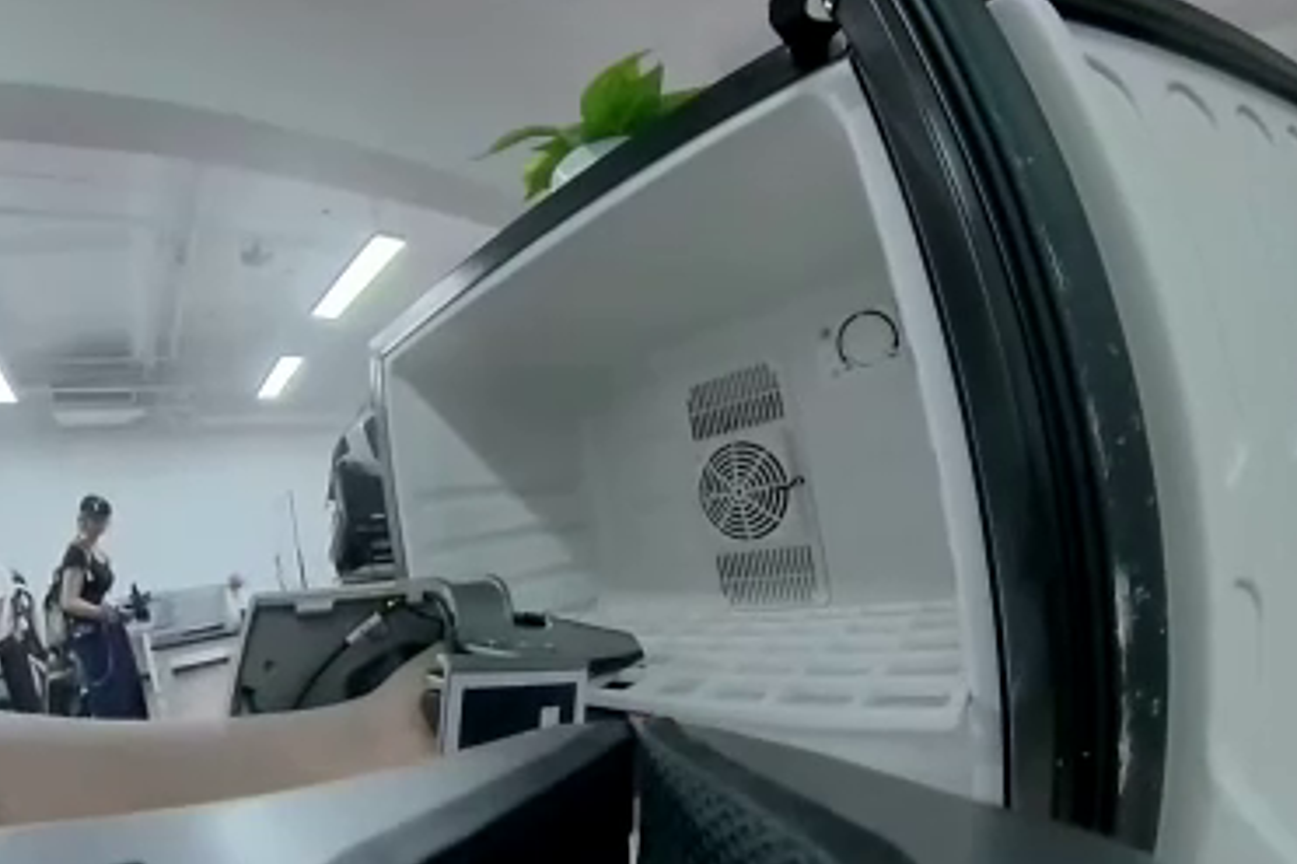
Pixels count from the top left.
The fridge sits 12 centimetres from the camera.
The round fan grille sits 43 centimetres from the camera.
Taking depth into account, the round fan grille at (742, 487) and the fridge at (980, 404) are 30 centimetres apart.
The estimated width of the round fan grille is 8 centimetres.
